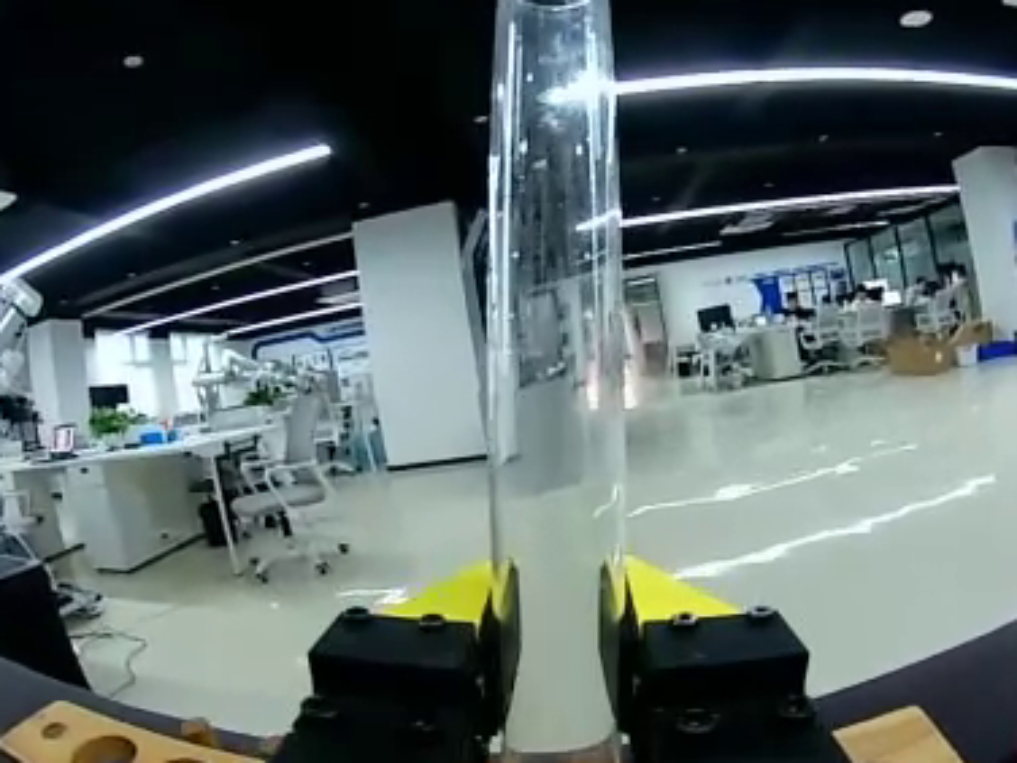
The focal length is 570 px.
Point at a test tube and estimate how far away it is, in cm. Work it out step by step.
Pixel: (553, 274)
Opposite edges: (488, 409), (623, 409)
Span in pixels = 623 − 488 = 135 px
Actual span ≈ 2.2 cm
Depth = focal length × actual span ÷ span in pixels = 570 × 2.2 ÷ 135 = 9.3 cm
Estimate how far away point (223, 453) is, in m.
2.917
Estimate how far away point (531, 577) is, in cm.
9.0
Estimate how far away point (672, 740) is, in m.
0.062
